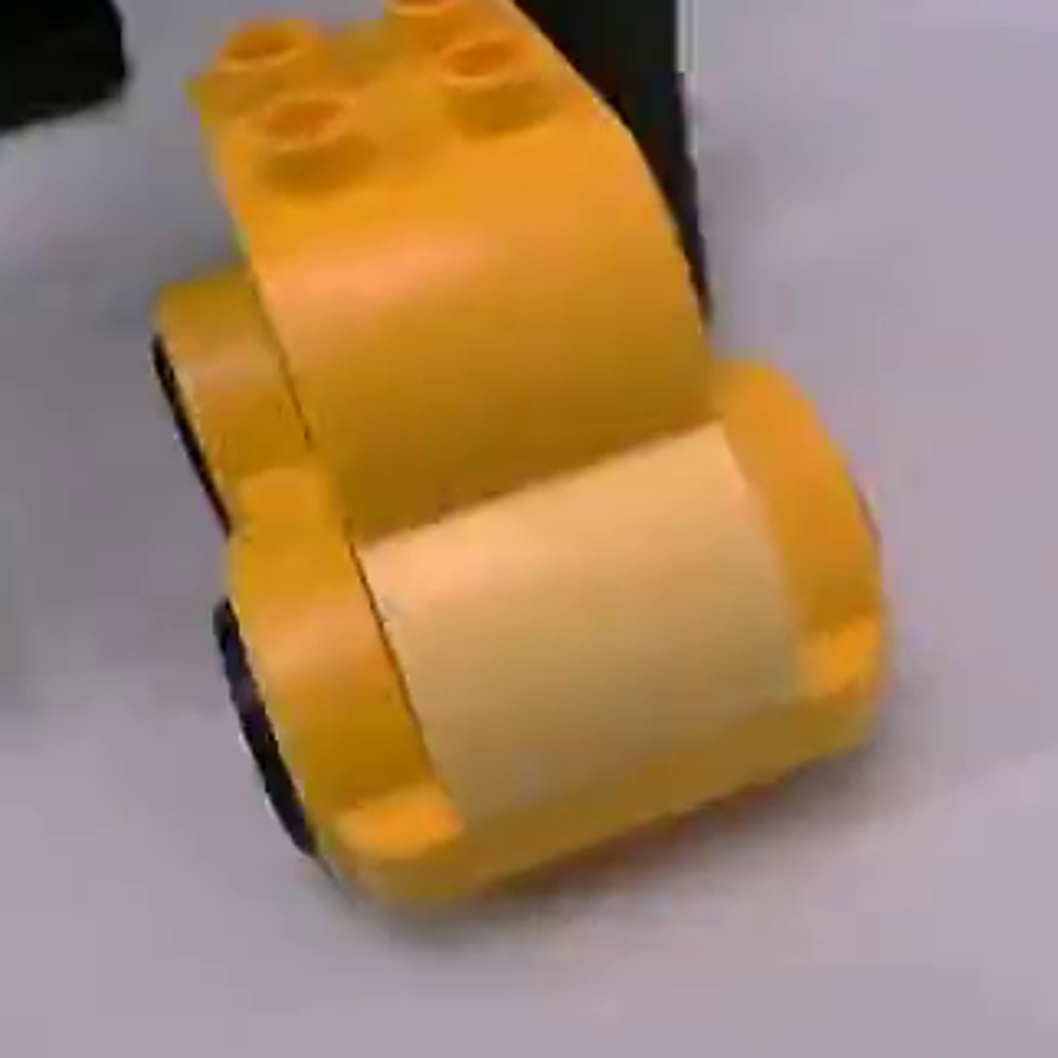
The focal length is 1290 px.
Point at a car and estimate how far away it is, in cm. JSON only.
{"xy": [486, 355], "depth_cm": 10.3}
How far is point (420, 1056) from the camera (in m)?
0.119
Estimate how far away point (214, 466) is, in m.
0.124
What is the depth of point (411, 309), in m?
0.102
